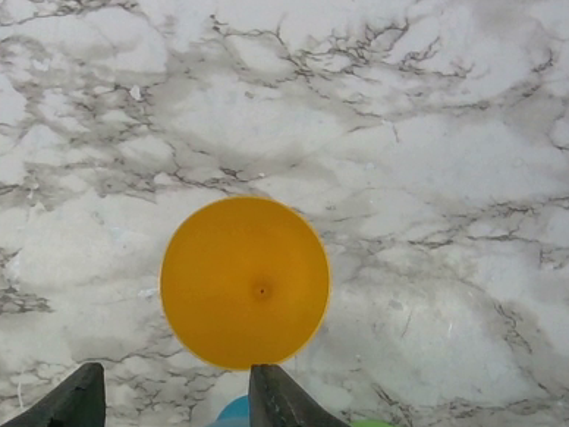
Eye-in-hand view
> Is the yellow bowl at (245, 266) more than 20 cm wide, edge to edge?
No.
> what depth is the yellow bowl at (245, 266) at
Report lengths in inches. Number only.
11.0
